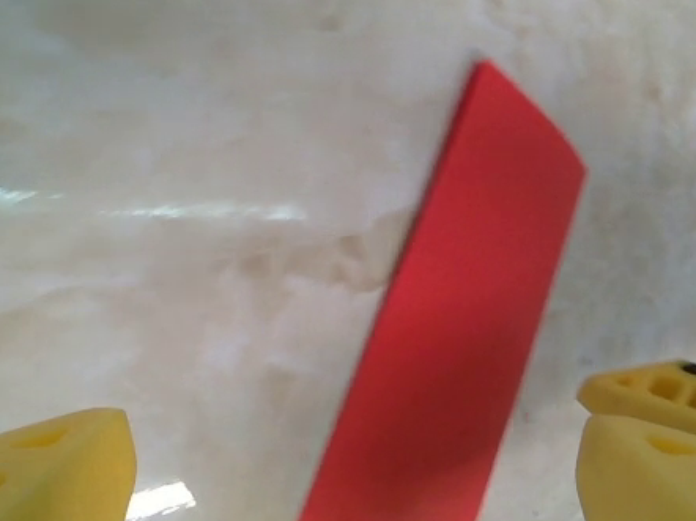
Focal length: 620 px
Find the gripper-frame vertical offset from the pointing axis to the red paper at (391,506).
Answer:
down: 0.124 m
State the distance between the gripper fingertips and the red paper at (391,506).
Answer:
0.154 m
